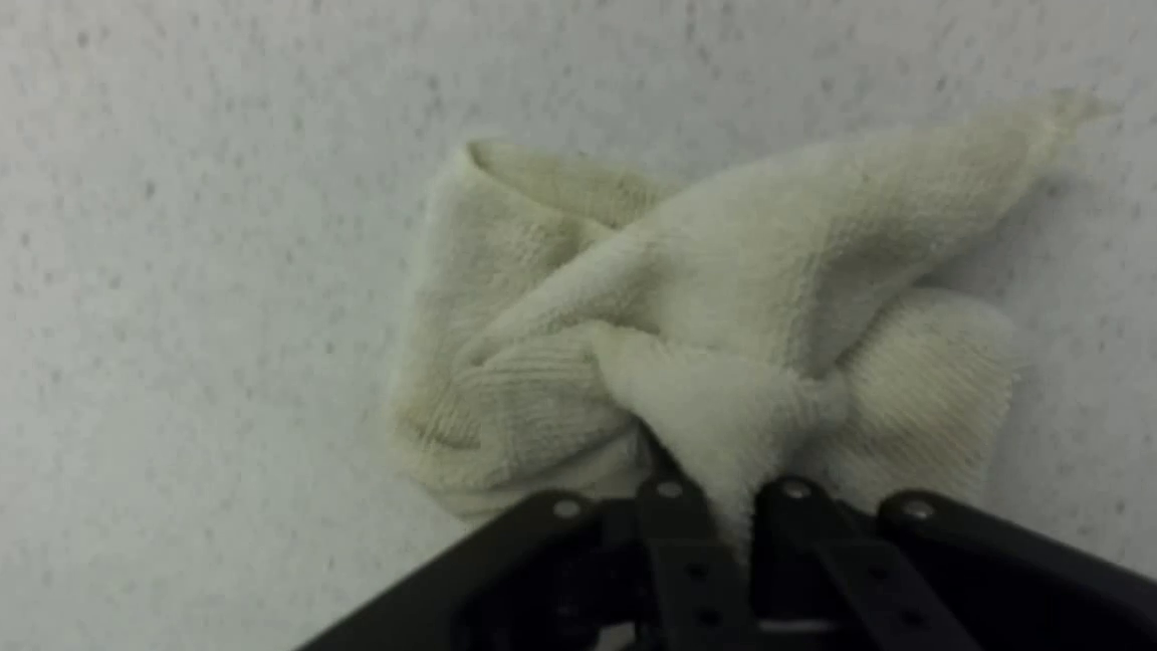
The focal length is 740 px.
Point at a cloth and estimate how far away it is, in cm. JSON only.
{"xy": [726, 271], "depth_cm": 13.8}
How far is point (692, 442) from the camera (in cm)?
13.7
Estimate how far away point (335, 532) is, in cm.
21.0
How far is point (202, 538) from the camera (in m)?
0.212
